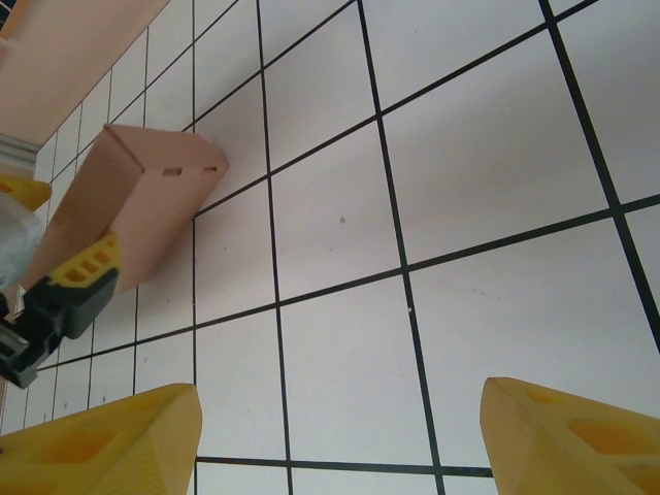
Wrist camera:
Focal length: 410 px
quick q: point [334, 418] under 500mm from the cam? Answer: yes
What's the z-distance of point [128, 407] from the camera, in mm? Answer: 77mm
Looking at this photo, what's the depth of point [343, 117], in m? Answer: 0.273m
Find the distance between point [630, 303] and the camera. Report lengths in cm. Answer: 15.8cm
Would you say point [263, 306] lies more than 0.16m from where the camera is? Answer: yes
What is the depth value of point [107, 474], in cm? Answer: 5.8cm
